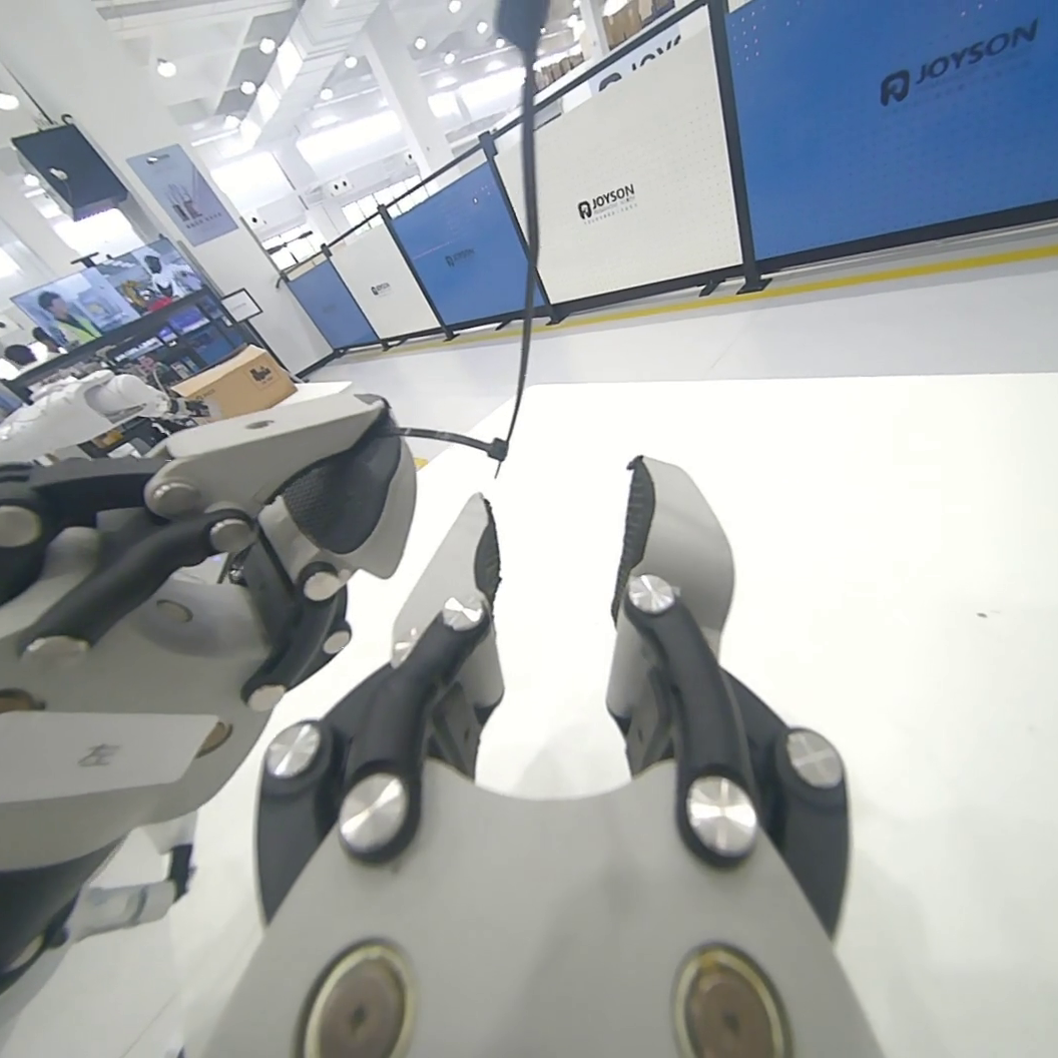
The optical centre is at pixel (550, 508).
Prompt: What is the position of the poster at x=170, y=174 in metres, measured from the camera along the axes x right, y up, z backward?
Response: (-3.596, 2.984, -4.020)

